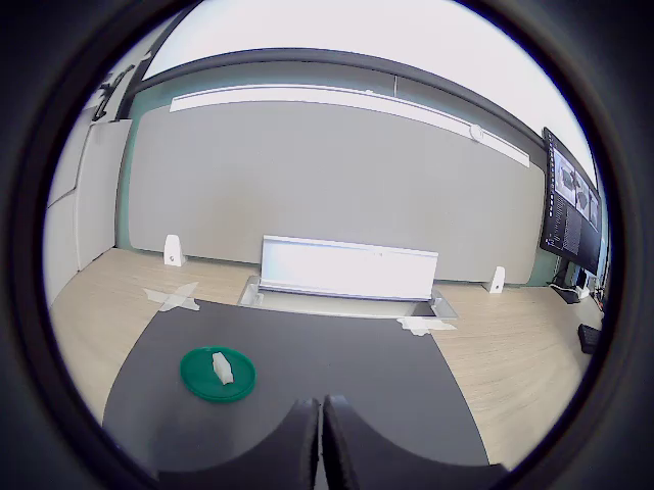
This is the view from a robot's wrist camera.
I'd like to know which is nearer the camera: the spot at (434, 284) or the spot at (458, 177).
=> spot at (458, 177)
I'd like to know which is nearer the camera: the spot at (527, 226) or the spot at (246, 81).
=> spot at (246, 81)
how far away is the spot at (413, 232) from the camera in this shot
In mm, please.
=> 504
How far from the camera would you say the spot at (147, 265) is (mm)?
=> 461
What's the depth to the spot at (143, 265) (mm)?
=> 457
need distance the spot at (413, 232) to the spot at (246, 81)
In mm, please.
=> 442
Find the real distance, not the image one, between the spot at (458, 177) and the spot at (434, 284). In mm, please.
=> 227
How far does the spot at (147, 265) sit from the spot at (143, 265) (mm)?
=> 12
